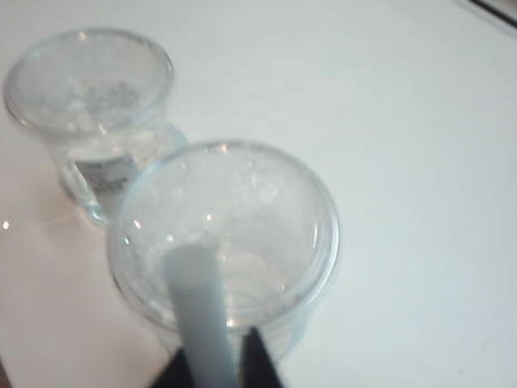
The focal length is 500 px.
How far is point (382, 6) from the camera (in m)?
0.571
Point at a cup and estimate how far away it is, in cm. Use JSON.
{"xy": [88, 89], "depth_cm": 28.8}
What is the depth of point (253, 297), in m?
0.181
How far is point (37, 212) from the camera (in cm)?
37.2
